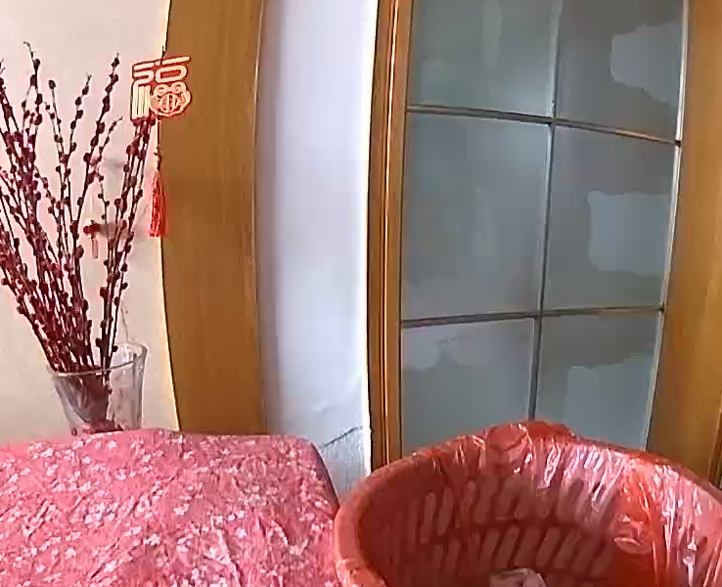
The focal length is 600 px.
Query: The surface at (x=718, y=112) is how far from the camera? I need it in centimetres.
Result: 137.9
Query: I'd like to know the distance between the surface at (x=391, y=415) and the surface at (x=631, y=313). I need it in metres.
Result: 0.884
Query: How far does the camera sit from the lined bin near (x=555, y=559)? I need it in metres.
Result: 0.481
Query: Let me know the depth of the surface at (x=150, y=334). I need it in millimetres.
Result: 1012
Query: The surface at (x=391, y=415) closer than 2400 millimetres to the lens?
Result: Yes
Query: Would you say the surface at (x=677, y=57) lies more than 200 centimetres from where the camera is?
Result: No
